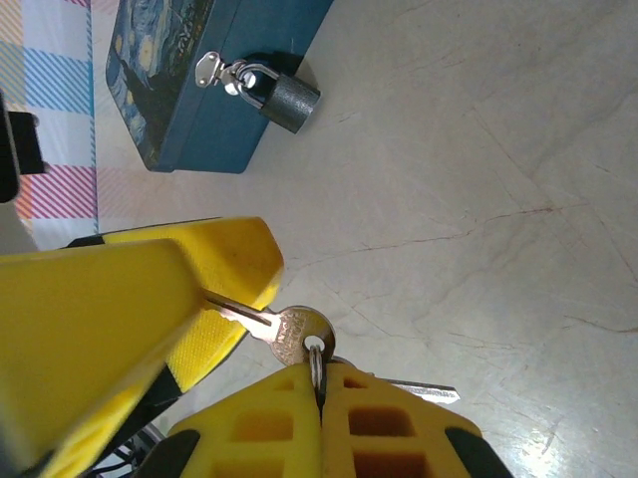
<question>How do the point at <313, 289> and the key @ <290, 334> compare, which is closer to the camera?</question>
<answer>That's the key @ <290, 334>.</answer>
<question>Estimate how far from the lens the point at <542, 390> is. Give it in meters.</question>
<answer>0.167 meters or so.</answer>
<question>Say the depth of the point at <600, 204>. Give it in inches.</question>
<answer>It's roughly 5.9 inches from the lens.</answer>
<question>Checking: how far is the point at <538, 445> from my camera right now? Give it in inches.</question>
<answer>The camera is 6.7 inches from the point at <538, 445>.</answer>
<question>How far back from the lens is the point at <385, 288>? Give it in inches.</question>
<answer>That's 8.8 inches.</answer>
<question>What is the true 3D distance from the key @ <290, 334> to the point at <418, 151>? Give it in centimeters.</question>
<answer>14.2 centimeters or so.</answer>
